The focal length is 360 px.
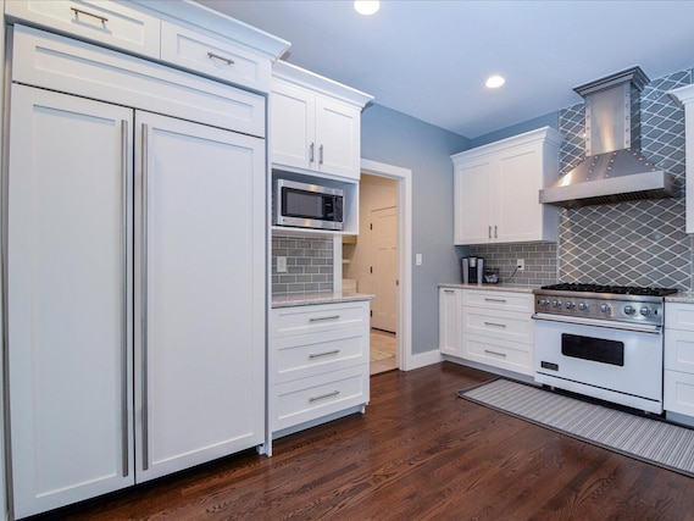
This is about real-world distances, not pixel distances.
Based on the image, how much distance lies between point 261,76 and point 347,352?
184 centimetres

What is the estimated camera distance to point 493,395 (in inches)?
117

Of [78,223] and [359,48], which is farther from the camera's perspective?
[359,48]

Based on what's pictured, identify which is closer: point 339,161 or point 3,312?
point 3,312

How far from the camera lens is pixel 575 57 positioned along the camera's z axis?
2.69 metres

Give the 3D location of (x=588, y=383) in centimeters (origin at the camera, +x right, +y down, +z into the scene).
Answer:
(195, 100, 278)

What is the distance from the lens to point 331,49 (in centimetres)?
267

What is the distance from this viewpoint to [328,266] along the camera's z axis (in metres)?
3.08

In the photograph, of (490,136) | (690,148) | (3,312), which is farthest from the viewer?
(490,136)

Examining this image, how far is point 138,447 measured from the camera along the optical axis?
5.69 feet

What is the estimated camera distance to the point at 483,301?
141 inches

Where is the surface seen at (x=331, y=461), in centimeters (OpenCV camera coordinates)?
(-9, 116, 205)

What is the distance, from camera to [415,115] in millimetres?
3814

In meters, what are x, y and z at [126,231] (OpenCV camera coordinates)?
(-1.01, -0.13, 1.69)

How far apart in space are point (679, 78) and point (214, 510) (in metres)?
4.47

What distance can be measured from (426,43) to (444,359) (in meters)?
3.17

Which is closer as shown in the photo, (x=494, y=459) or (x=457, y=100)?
(x=494, y=459)

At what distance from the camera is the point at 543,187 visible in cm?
342

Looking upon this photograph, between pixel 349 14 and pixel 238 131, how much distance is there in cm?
107

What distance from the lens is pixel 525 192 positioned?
3511mm

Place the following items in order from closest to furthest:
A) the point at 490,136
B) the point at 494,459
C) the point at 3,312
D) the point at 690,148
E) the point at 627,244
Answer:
the point at 3,312, the point at 494,459, the point at 690,148, the point at 627,244, the point at 490,136

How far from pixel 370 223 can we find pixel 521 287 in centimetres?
296

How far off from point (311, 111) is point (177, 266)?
144 cm
